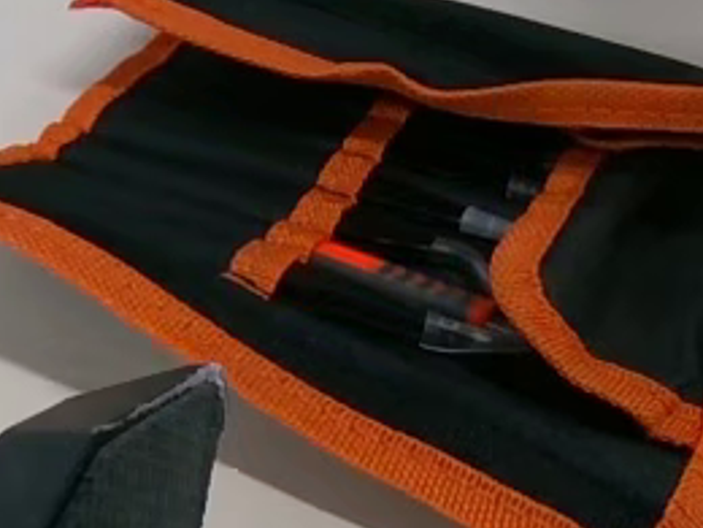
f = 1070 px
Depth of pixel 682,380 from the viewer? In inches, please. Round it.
8
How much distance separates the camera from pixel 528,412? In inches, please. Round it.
7
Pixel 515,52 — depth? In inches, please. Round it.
10
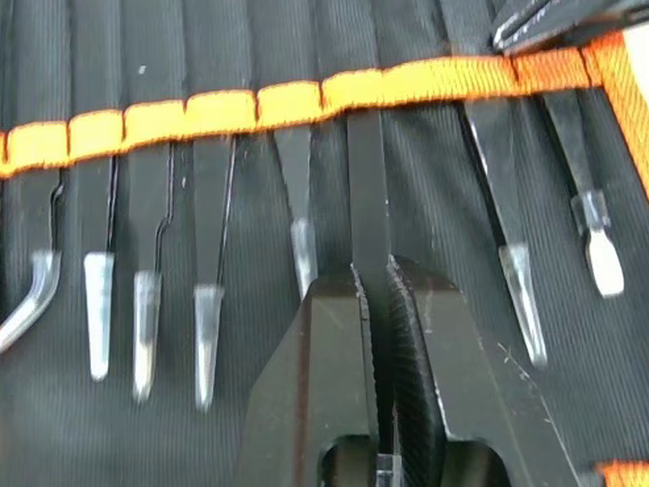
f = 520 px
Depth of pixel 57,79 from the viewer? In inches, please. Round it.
5
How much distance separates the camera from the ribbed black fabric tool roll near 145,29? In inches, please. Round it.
5
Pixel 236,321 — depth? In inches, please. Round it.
4
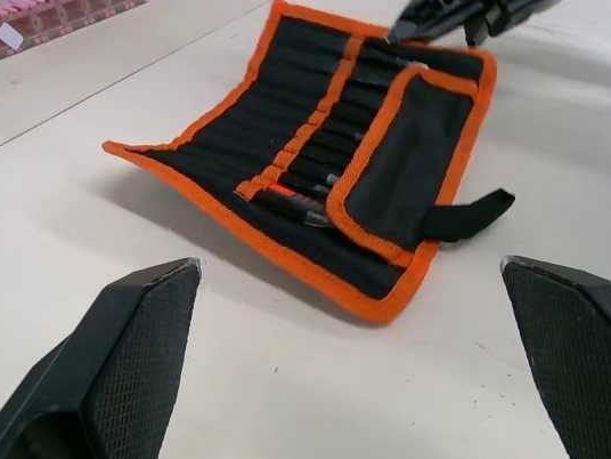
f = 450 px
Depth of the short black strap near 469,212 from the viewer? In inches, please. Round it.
9
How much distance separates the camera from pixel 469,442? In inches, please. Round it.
6
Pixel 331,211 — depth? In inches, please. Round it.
9
